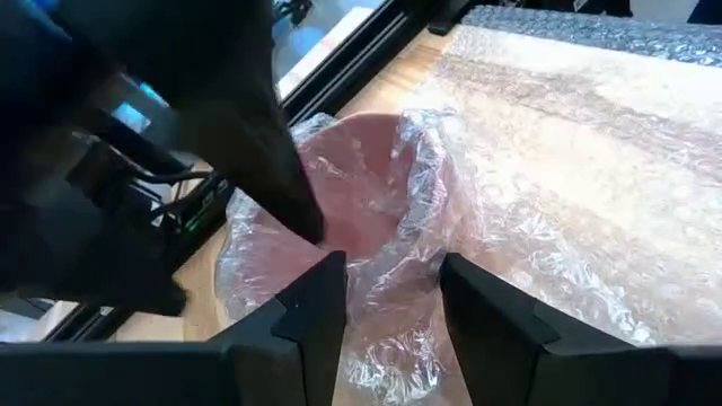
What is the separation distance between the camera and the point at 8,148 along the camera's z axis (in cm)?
9.6

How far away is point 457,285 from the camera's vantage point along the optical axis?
91 mm

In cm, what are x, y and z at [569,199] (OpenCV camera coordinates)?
(10.7, -0.4, 18.9)

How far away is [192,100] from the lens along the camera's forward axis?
84 millimetres

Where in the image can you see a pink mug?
(363, 202)

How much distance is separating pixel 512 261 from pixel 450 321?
10.8 centimetres

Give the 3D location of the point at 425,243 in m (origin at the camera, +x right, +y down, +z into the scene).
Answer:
(0.019, 0.011, 0.110)

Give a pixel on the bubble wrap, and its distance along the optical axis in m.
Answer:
[393, 296], 0.112 m

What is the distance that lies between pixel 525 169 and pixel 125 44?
197 millimetres

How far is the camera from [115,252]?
152mm

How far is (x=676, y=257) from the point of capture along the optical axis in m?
0.156

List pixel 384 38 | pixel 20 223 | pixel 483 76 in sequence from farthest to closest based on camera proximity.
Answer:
pixel 384 38
pixel 483 76
pixel 20 223

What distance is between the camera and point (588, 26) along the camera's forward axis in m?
0.240

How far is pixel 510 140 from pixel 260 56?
7.20 inches

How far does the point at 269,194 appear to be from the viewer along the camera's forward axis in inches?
4.83

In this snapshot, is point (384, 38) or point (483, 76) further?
point (384, 38)

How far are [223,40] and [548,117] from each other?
7.90 inches

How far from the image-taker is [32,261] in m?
0.132

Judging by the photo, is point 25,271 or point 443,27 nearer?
point 25,271
